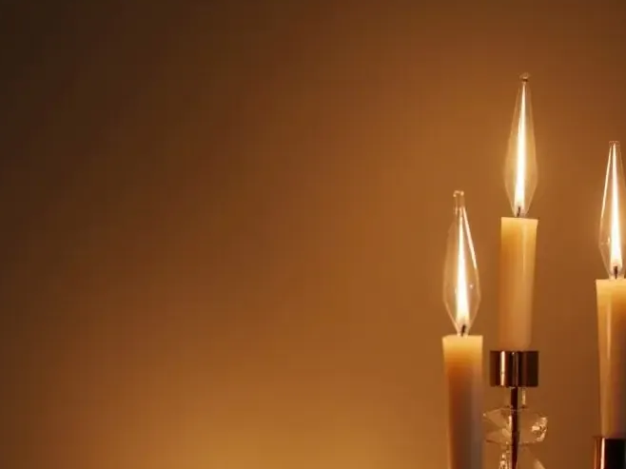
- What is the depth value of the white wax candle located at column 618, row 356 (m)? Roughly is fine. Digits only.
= 1.3
